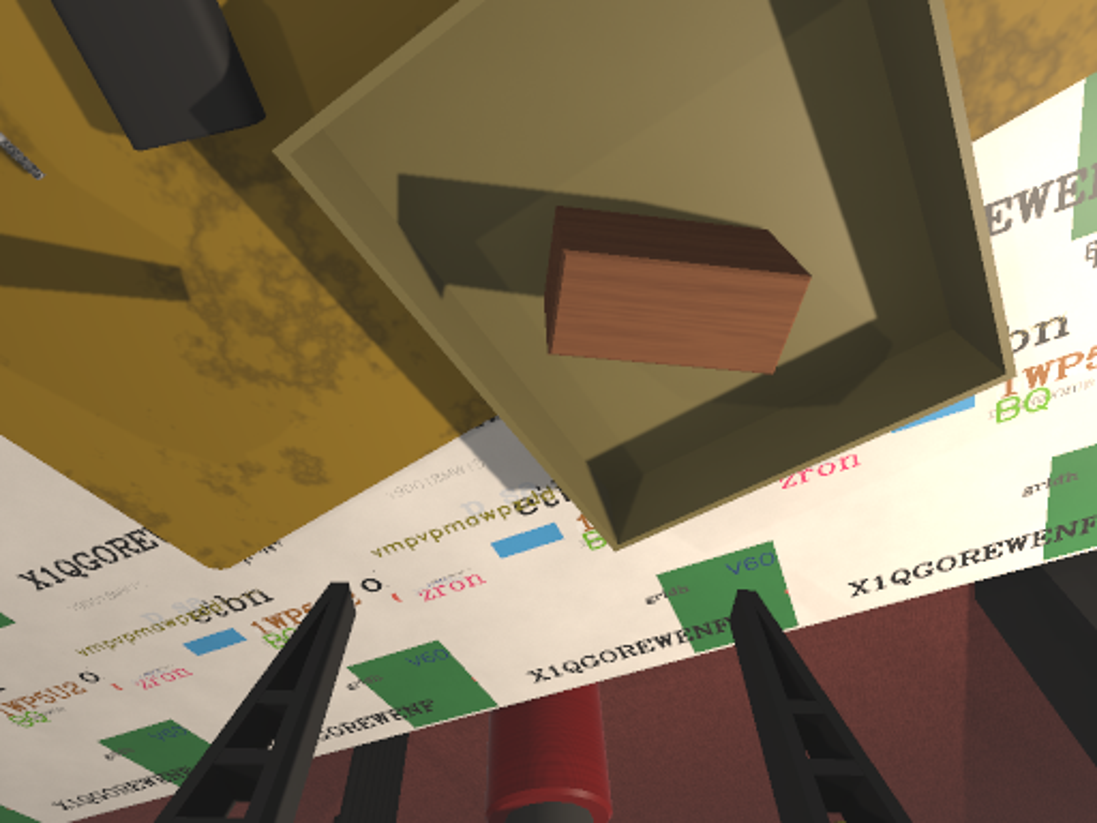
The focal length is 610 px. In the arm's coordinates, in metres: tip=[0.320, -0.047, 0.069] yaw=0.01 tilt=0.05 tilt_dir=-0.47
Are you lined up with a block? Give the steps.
Block: pixel (669, 292)
Spot straight below the gripper: (533, 340)
Error right in the picture ≈ 0.036 m
Error up in the picture ≈ 0.038 m
Picture right, in the arm's axes = (cos(yaw), sin(yaw)) = (cos(0.01), sin(0.01)) = (1.000, 0.010)
Picture up, in the arm's axes = (-sin(yaw), cos(yaw)) = (-0.010, 1.000)
Move = error right × picture right + error up × picture up = 0.036 × (1.000, 0.010) + 0.038 × (-0.010, 1.000) = (0.036, 0.038) m
New position = tip + move = (0.320, -0.047) + (0.036, 0.038) = (0.356, -0.009) m
Distance to move = √(0.036² + 0.038²) = 0.052 m
Lined up (within 0.02 m)? 0.052 ≥ 0.02, so no
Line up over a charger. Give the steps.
Charger: pixel (163, 67)
Spot straight below the gripper: (533, 340)
Error right in the picture ≈ -0.097 m
Error up in the picture ≈ 0.087 m
Picture right, in the arm's axes = (cos(yaw), sin(yaw)) = (cos(0.01), sin(0.01)) = (1.000, 0.010)
Picture up, in the arm's axes = (-sin(yaw), cos(yaw)) = (-0.010, 1.000)
Move = error right × picture right + error up × picture up = -0.097 × (1.000, 0.010) + 0.087 × (-0.010, 1.000) = (-0.098, 0.086) m
New position = tip + move = (0.320, -0.047) + (-0.098, 0.086) = (0.222, 0.039) m
Distance to move = √((-0.098)² + 0.086²) = 0.130 m
Already lined up (within 0.02 m)? 0.130 ≥ 0.02, so no
